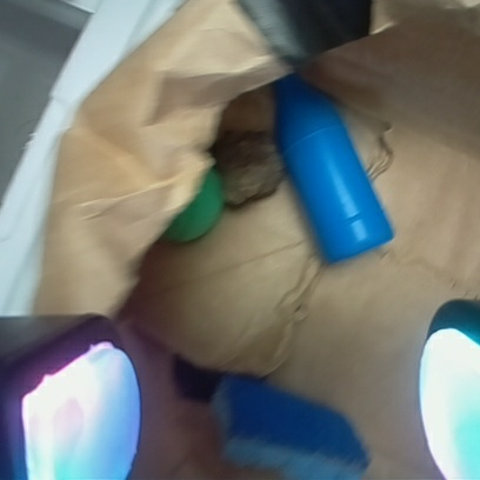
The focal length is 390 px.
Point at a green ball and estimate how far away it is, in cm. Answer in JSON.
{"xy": [194, 215], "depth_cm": 17.1}
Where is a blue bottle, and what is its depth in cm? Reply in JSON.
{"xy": [330, 173], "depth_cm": 16.8}
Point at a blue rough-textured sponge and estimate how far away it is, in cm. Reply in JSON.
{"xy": [288, 427], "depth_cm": 16.3}
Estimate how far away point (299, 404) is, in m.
0.177
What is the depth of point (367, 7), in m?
0.107
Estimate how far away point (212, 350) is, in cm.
19.0
